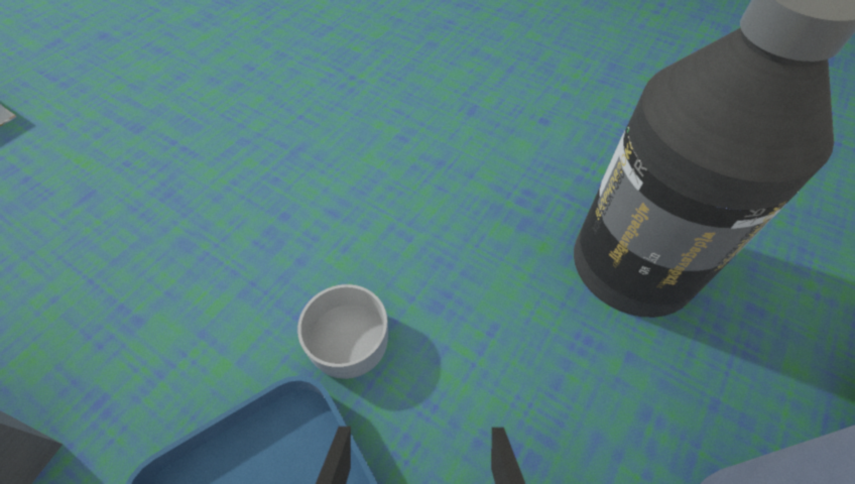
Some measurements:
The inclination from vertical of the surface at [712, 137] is 35 deg.
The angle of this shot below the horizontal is 56 deg.
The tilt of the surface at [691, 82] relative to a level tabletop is 55 deg.
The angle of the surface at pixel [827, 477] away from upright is 0 deg.
